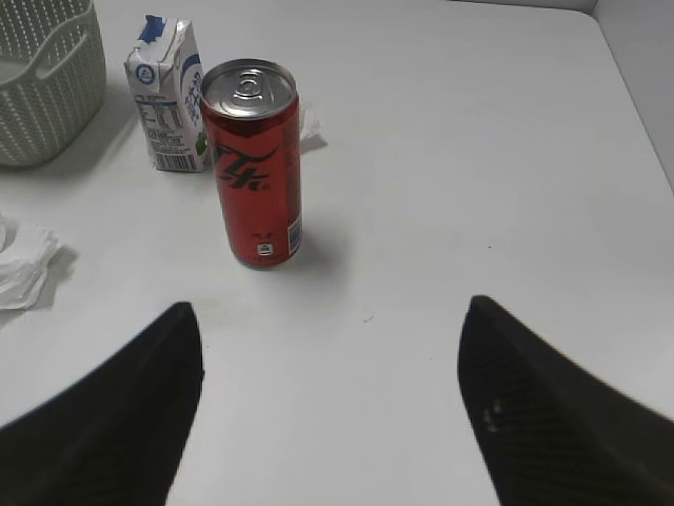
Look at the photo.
Where does the basket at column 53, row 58 sit laterally compared with the fingertips? Roughly is fine. Answer: My estimate is 8 in to the left.
How far does the arm still need to advance before the fingertips are even with the basket? Roughly is fine. Answer: About 13 in.
